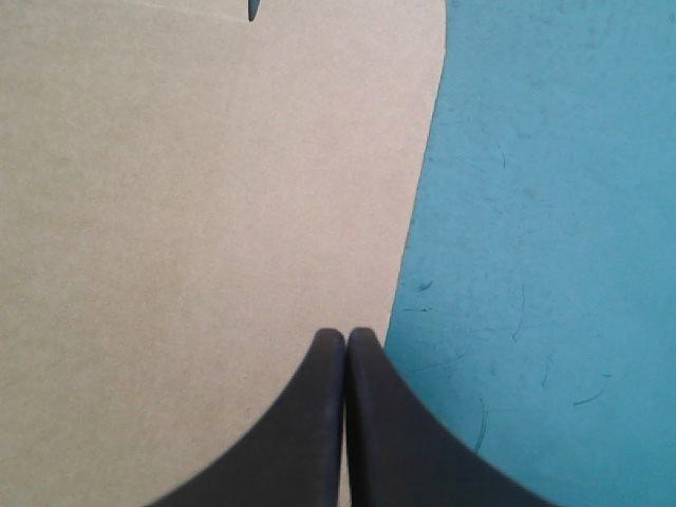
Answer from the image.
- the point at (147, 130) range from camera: 265 millimeters
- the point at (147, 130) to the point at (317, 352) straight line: 200 millimeters
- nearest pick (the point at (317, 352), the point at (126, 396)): the point at (317, 352)
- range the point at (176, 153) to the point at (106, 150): 36 millimeters
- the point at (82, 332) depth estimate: 250 millimeters
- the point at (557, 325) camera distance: 242 millimeters
